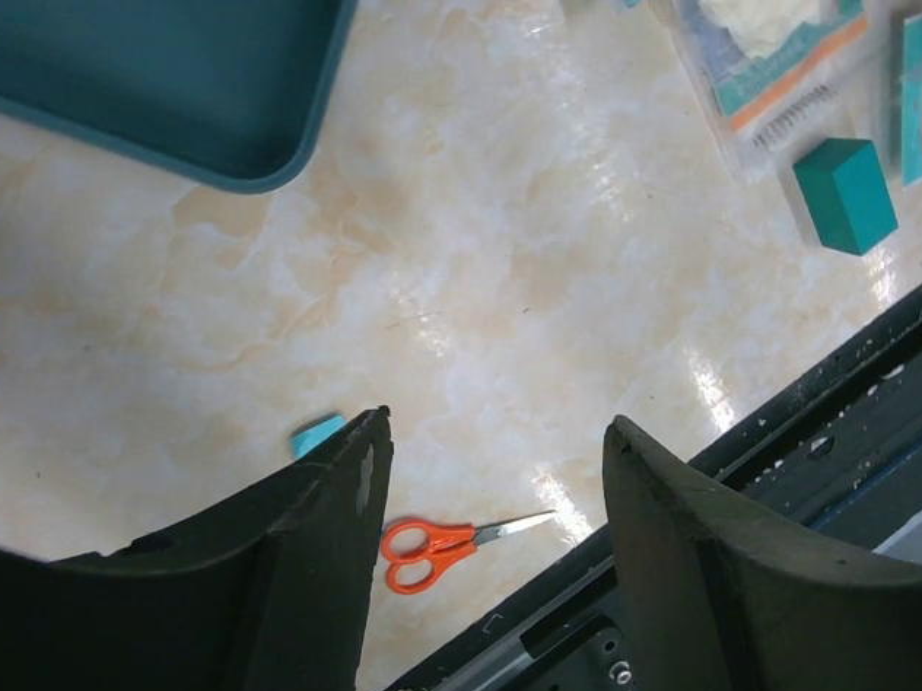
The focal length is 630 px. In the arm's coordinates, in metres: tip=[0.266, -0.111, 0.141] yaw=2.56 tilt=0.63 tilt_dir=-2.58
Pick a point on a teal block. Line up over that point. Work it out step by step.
Teal block: pixel (839, 175)
Where the gripper would land: (405, 307)
Gap right in the image ≈ 0.197 m
Gap up in the image ≈ 0.054 m
Image right, in the arm's axes = (cos(yaw), sin(yaw)) = (cos(2.56), sin(2.56)) = (-0.836, 0.549)
Image up, in the arm's axes = (-sin(yaw), cos(yaw)) = (-0.549, -0.836)
Move = gap right × image right + gap up × image up = 0.197 × (-0.836, 0.549) + 0.054 × (-0.549, -0.836) = (-0.194, 0.063) m
Goal = tip + move = (0.266, -0.111) + (-0.194, 0.063) = (0.072, -0.048) m
Distance to move = √((-0.194)² + 0.063²) = 0.204 m
Lined up to begin with (within 0.02 m)? 0.204 ≥ 0.02, so no
